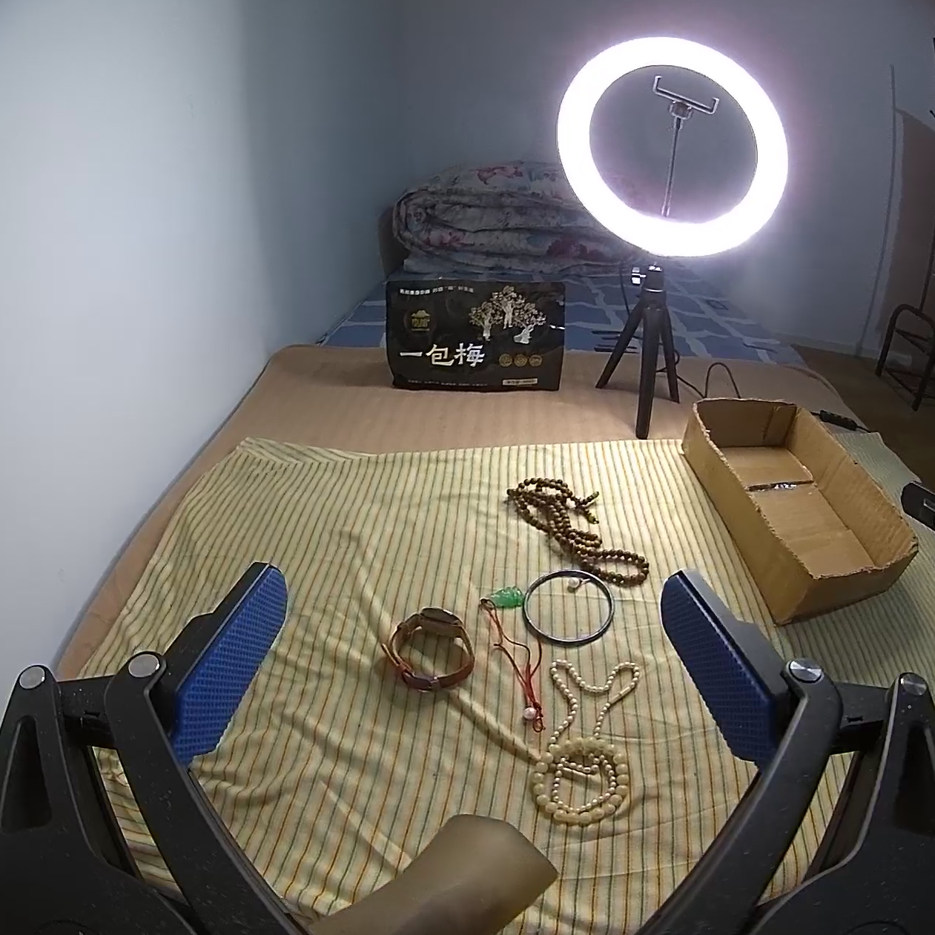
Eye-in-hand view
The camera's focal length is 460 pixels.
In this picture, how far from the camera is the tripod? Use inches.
approximately 15.5 inches
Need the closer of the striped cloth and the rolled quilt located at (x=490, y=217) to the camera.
the striped cloth
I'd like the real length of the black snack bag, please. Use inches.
approximately 9.4 inches
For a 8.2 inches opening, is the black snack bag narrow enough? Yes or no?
yes
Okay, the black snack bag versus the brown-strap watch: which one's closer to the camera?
the brown-strap watch
